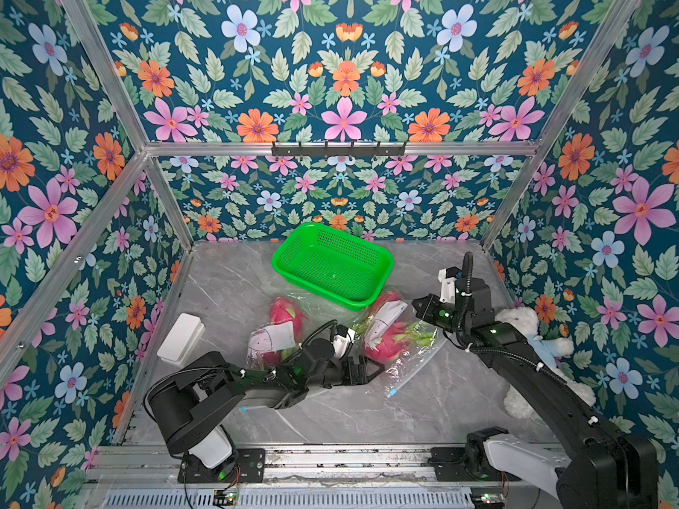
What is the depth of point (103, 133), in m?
0.80
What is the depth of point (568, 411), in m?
0.45
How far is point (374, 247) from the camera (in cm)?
109.1
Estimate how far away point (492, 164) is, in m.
1.00
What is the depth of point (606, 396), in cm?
75.7
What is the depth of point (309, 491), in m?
0.72
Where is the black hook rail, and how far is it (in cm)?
(300, 151), 93.5 cm
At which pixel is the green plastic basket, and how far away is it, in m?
(338, 262), 1.155 m
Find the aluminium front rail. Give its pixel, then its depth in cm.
(112, 480), 73.6 cm
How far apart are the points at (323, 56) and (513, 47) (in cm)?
46.2
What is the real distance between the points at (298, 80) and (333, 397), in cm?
84.6
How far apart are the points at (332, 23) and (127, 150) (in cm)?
65.0
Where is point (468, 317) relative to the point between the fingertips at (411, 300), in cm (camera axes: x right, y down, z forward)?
5.1, 1.4, -21.0
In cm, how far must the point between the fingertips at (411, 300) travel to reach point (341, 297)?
21.8
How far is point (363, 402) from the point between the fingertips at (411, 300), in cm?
30.7
